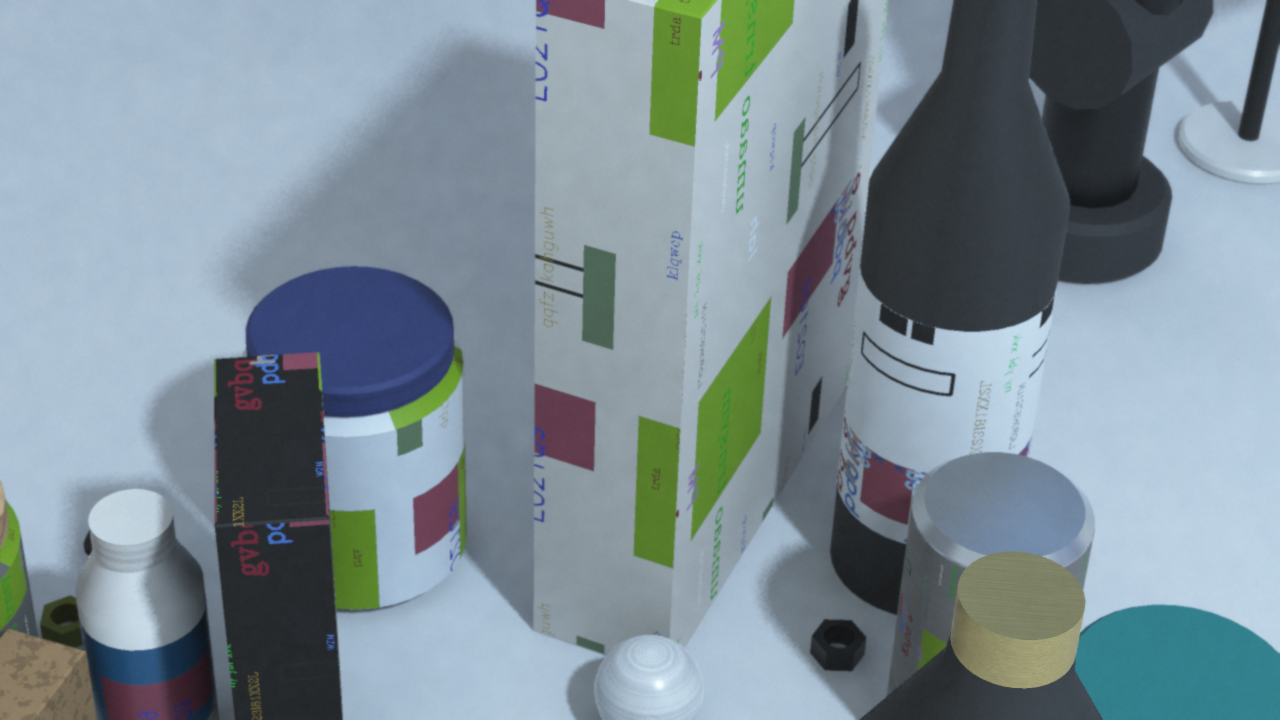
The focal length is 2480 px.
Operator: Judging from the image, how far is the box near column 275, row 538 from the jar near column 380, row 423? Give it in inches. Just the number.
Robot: 5.4
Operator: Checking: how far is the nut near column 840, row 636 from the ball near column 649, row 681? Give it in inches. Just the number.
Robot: 4.1
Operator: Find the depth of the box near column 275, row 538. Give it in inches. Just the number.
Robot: 32.3
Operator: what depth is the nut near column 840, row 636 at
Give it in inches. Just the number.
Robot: 39.5
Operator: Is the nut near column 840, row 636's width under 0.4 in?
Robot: Nope
